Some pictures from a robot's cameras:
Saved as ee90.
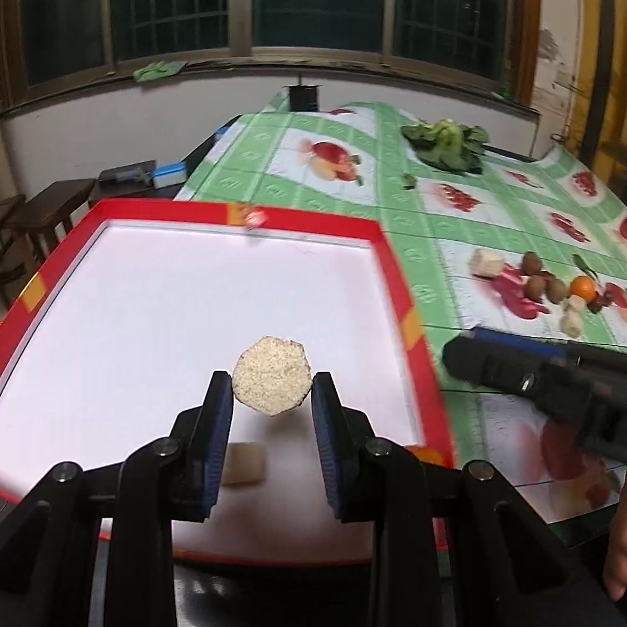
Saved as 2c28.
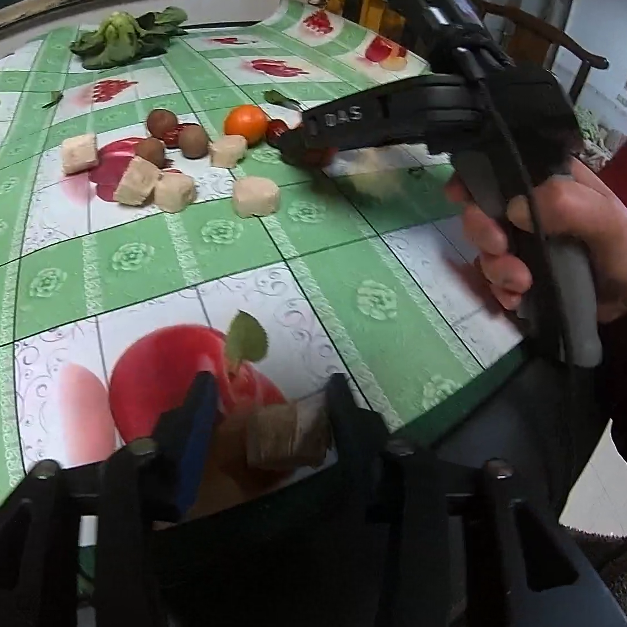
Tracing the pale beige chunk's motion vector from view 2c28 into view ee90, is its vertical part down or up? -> Down.
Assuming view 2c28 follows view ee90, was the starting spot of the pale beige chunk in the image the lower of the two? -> Yes.
